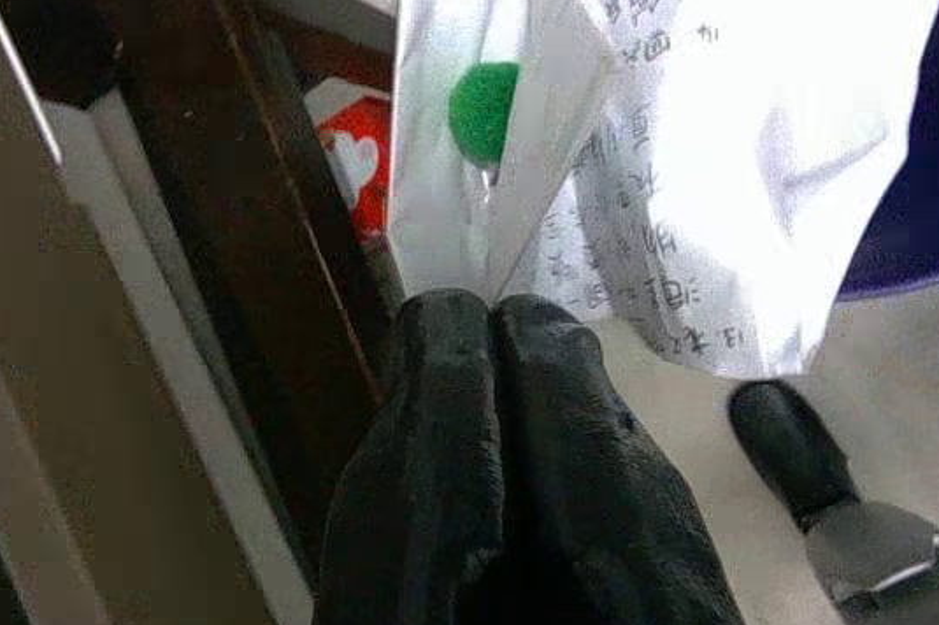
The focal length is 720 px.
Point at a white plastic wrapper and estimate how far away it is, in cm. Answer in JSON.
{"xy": [706, 144], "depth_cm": 10.0}
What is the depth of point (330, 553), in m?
0.06
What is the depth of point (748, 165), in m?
0.10
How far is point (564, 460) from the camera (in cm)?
6.4
